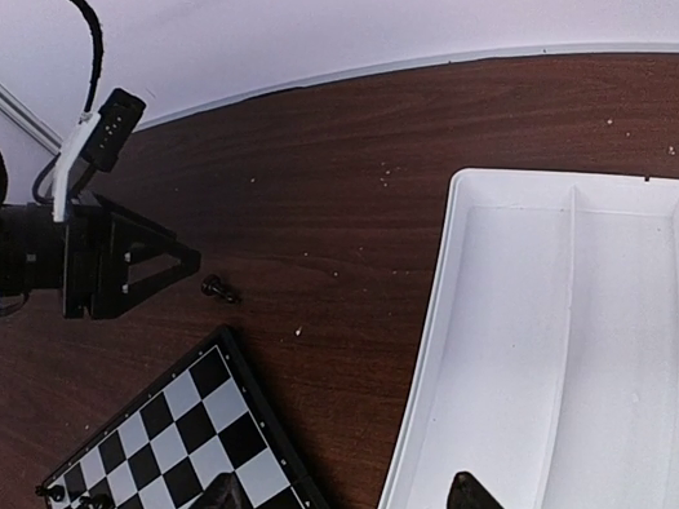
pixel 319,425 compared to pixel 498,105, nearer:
Pixel 319,425.
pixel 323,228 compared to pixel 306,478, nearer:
Pixel 306,478.
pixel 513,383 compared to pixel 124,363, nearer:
Pixel 513,383.
